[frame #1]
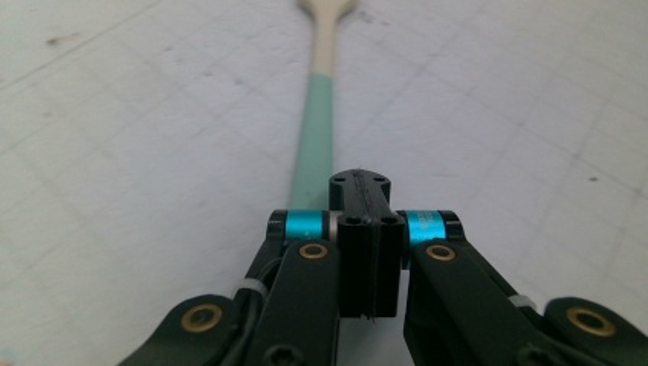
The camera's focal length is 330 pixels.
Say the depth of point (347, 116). ~13.6 cm
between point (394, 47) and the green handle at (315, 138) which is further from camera point (394, 47)
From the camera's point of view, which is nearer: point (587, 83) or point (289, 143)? point (289, 143)
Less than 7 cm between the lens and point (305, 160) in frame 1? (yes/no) no
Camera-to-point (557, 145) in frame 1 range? ~13.3 cm
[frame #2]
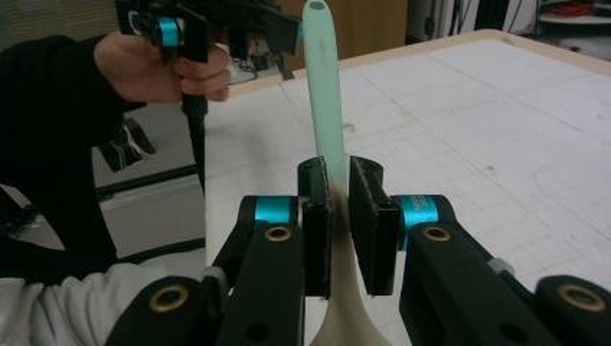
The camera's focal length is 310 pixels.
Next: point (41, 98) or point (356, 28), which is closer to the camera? point (41, 98)
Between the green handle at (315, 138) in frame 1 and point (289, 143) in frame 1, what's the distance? ~1.0 cm
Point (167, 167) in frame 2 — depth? ~147.5 cm
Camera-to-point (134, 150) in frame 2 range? ~150.8 cm
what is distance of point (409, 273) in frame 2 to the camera ~7.2 cm
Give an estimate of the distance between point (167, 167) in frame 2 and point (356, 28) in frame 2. ~126.4 cm
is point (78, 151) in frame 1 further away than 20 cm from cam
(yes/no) no
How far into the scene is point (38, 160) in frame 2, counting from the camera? ~35.5 cm
